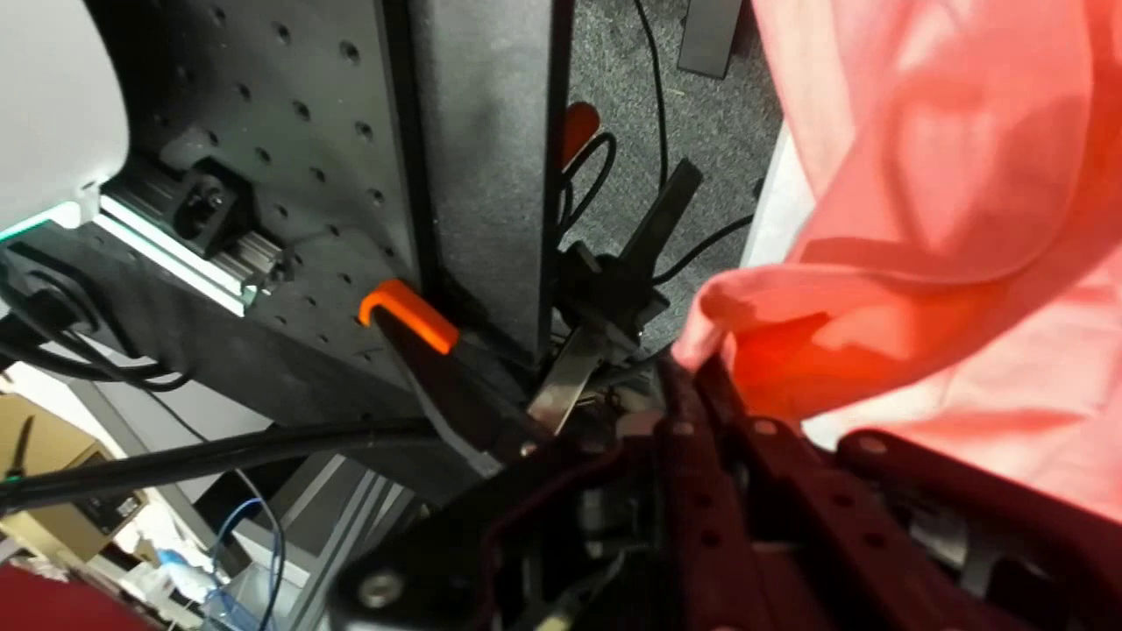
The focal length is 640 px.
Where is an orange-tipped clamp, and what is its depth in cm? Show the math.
Position in the image: (412, 315)
Opposite edges: (365, 297), (458, 330)
Size in pixels = sqrt((458 - 365)**2 + (330 - 297)**2) = 99 px
True size ~ 3.7 cm
Depth = focal length * true size / size in pixels = 640 * 3.7 / 99 = 23.9 cm
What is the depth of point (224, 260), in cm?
25.5
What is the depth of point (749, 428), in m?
0.127
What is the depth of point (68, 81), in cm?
18.8
